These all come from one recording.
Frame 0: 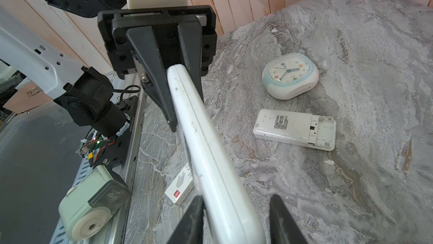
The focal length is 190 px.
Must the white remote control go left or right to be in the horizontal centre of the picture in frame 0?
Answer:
left
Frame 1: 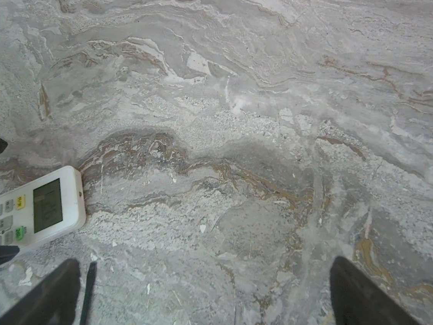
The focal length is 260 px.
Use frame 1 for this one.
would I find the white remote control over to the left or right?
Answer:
left
